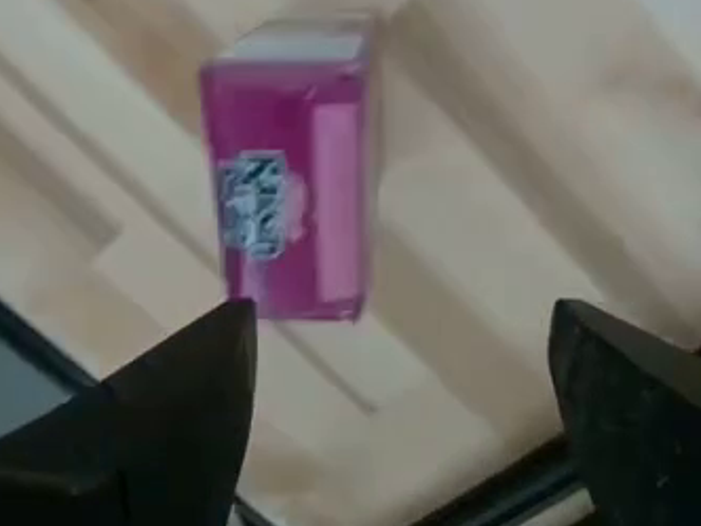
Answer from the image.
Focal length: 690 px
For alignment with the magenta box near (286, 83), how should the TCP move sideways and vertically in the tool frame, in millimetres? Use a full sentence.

The planar move that aligns the end effector with the magenta box is 25 millimeters left and 25 millimeters up.

